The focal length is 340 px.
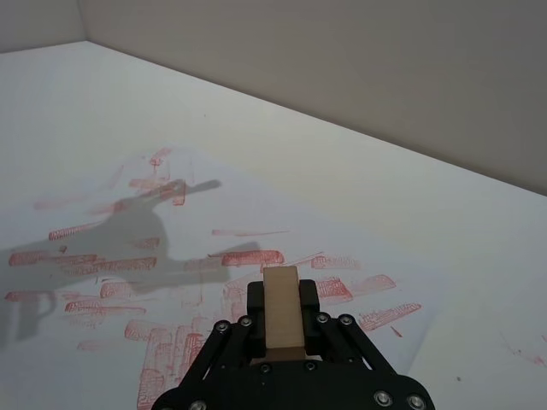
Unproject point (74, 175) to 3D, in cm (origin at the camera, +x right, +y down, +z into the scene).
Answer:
(-18.1, -2.7, 30.6)

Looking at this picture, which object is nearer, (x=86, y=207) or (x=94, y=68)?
(x=86, y=207)

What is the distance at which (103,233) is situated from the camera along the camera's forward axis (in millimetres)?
246

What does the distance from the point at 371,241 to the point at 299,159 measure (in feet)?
0.400

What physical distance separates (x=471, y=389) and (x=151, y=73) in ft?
1.780

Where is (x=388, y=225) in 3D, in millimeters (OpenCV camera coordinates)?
(91, 16, 266)

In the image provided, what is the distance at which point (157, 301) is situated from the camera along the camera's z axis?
0.202m

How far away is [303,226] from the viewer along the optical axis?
0.852 feet

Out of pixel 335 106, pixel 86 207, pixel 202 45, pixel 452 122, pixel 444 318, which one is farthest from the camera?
pixel 202 45

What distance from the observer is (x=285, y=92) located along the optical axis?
0.434 meters

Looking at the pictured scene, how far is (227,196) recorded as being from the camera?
0.936 feet

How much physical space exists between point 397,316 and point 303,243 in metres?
0.079

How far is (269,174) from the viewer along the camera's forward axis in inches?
12.32

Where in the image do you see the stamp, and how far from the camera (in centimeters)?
[282, 311], 15.0 centimeters

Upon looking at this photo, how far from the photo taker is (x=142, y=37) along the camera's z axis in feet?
1.873

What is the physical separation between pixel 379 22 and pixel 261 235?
0.239 metres

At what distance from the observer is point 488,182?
1.023ft

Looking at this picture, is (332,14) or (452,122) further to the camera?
(332,14)

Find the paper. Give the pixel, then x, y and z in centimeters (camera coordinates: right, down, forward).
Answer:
(282, 205), at (0.8, 0.0, 27.8)
